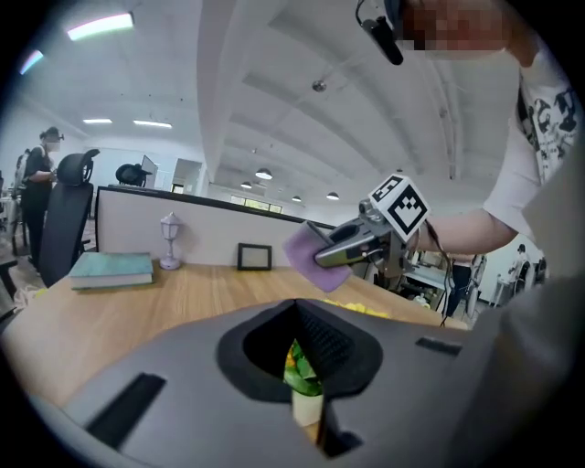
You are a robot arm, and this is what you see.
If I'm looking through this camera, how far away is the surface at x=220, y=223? Approximately 0.50 meters.
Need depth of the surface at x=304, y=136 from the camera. I'd estimate 3.57 meters.
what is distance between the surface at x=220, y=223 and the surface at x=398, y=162 My estimate is 5.21 meters.
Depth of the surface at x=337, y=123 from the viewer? I'd say 2.85 meters.
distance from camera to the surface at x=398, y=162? That's 3.51 meters.
